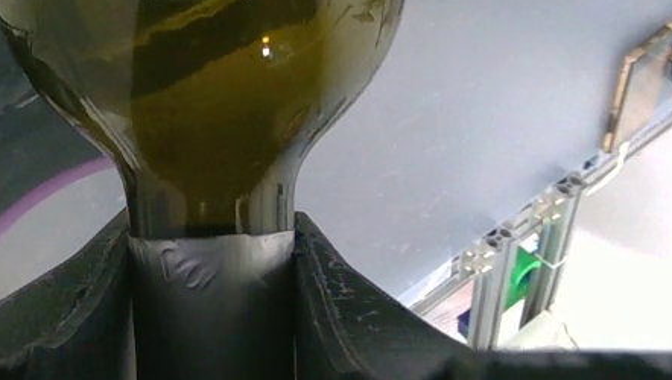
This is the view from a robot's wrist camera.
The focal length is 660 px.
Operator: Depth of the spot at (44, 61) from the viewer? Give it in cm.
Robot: Close to 9.2cm.
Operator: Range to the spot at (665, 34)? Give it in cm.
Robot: The depth is 74.4cm.
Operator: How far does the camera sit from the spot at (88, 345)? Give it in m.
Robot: About 0.083m.
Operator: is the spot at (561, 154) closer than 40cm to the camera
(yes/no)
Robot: No.
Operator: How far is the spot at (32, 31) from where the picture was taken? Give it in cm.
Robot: Around 9.0cm.
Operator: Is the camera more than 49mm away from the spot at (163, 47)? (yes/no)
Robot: Yes.
